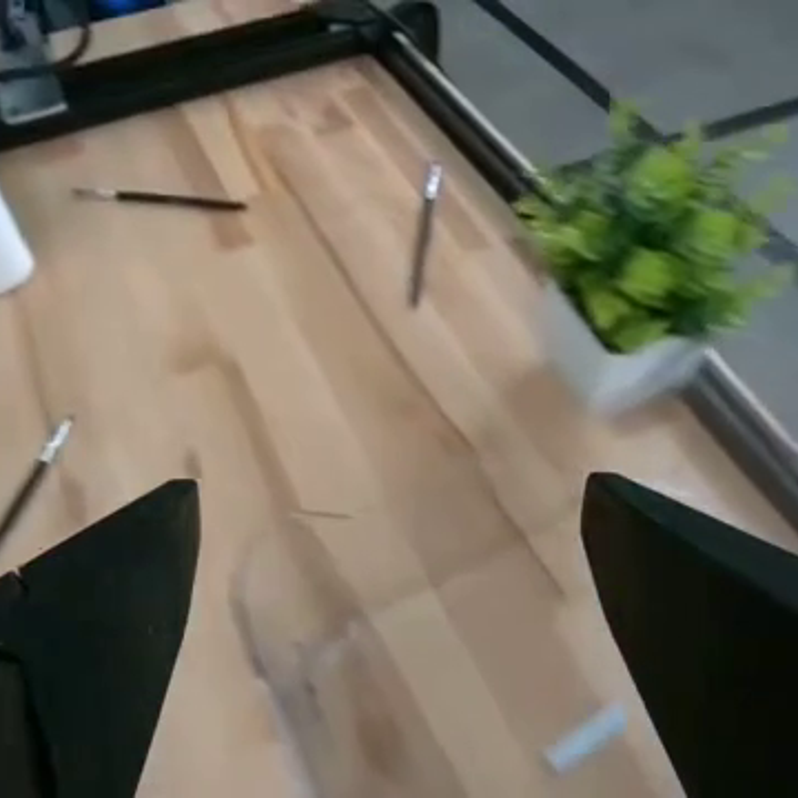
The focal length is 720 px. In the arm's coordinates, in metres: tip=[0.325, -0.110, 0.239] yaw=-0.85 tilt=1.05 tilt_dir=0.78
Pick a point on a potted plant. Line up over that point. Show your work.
Potted plant: at (643, 253)
Going straight down, the gripper lands: below the image
Error right in the image ≈ 0.105 m
Error up in the image ≈ 0.182 m
Image right, in the arm's axes = (cos(yaw), sin(yaw)) = (cos(-0.85), sin(-0.85)) = (0.660, -0.751)
Image up, in the arm's axes = (-sin(yaw), cos(yaw)) = (0.751, 0.660)
Move = error right × image right + error up × image up = 0.105 × (0.660, -0.751) + 0.182 × (0.751, 0.660) = (0.206, 0.041) m
Target = tip + move = (0.325, -0.110) + (0.206, 0.041) = (0.531, -0.069) m
Distance to move = √(0.206² + 0.041²) = 0.210 m
Lined up before the move (within 0.02 m)? 0.210 ≥ 0.02, so no
